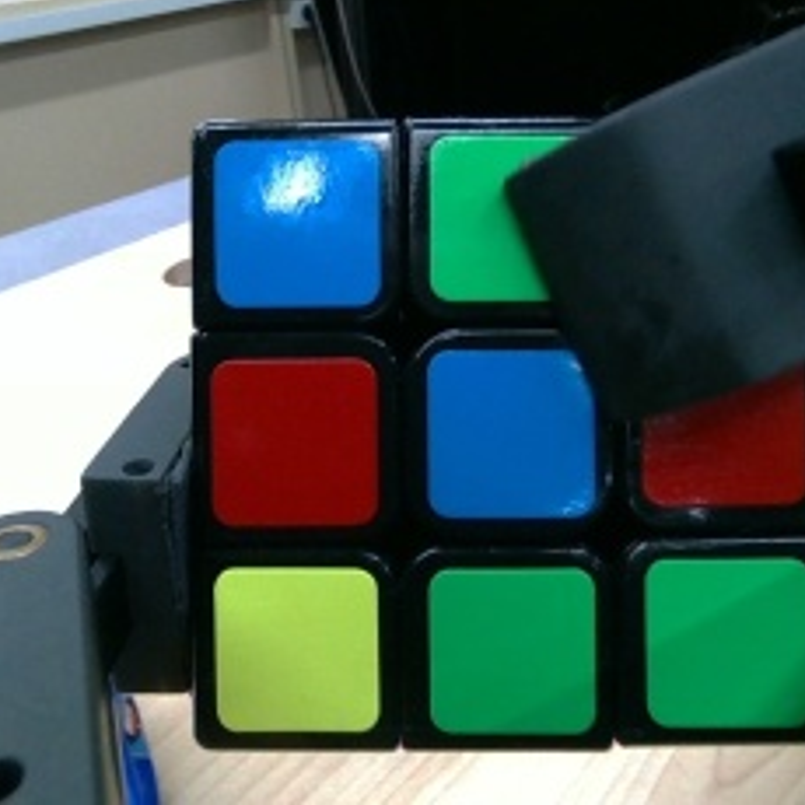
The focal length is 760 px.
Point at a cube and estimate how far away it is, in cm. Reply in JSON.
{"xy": [495, 439], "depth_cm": 7.1}
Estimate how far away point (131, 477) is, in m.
0.07
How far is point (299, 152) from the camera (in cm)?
7.0
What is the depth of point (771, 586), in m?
0.07
